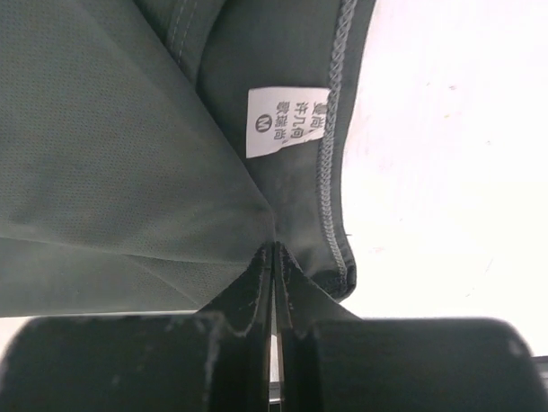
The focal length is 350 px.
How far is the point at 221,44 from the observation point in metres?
0.102

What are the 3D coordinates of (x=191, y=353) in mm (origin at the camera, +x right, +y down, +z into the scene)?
(-7, 13, 31)

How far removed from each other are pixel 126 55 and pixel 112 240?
0.068 meters

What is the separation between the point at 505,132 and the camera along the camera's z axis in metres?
0.138

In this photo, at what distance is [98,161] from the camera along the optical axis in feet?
0.379

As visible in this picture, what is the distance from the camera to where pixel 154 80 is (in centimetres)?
10.3

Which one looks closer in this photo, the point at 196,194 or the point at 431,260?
the point at 196,194

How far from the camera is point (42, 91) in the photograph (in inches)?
4.02

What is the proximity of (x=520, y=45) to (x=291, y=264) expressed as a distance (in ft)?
0.346

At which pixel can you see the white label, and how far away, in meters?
(288,120), 0.114 meters

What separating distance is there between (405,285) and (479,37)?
0.134 metres

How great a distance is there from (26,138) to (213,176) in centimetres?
5.9

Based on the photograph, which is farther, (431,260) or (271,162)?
(431,260)

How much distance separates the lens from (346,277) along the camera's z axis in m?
0.173

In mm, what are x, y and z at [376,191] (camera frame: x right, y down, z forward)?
(45, -6, 152)

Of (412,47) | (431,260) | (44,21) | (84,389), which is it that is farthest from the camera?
(431,260)

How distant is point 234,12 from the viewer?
96 mm

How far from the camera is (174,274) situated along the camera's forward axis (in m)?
0.154
